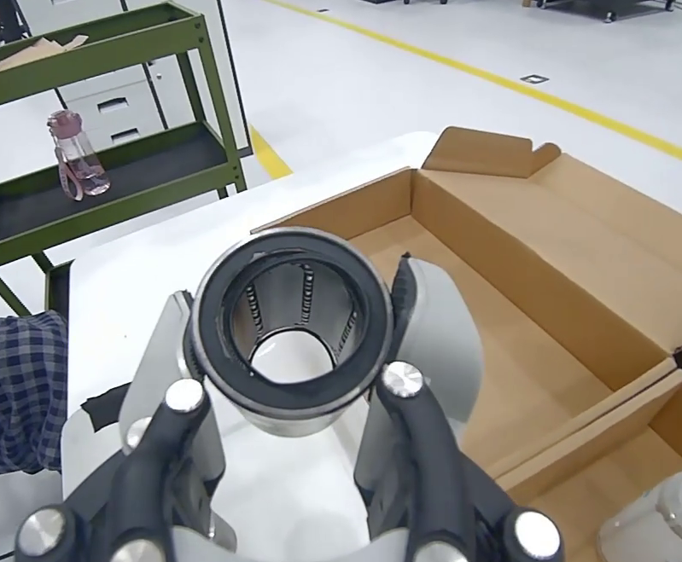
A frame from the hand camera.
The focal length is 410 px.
1. I'd like to know which is nearer the camera: the surface at (307, 66) or the pink bottle near (78, 157).
the pink bottle near (78, 157)
2. I'd like to know which is nearer the camera: the surface at (514, 43) or the white bottle near (679, 524).
the white bottle near (679, 524)
3. I'd like to know which is nearer the camera: the surface at (19, 345) or the green cart near (30, 199).
the surface at (19, 345)
4. I'd like to know which is nearer the camera: the surface at (522, 95) or the surface at (78, 367).
the surface at (78, 367)
5. I'd like to know which is nearer the camera: the surface at (443, 47) or the surface at (318, 515).
the surface at (318, 515)
